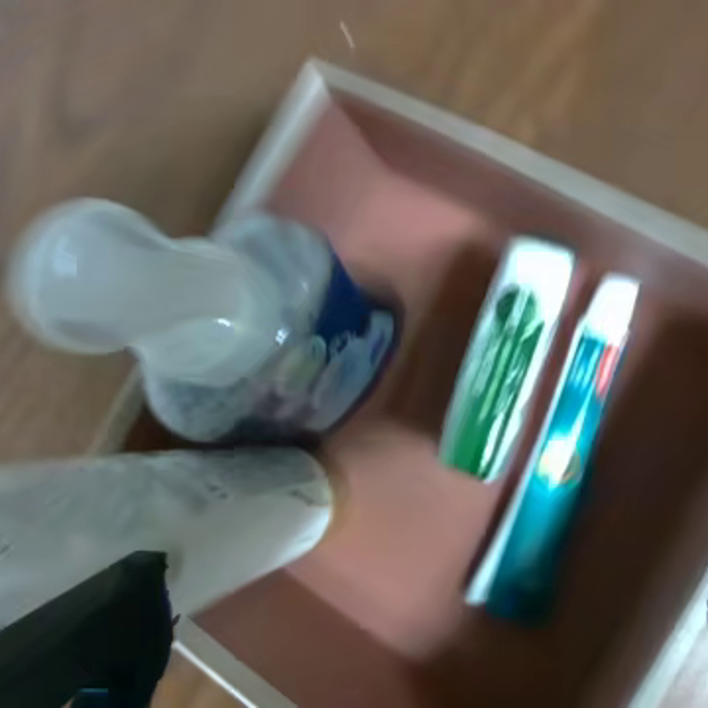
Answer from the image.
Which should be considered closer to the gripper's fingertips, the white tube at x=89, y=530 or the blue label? white tube
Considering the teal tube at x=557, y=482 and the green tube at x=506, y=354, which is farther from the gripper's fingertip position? teal tube
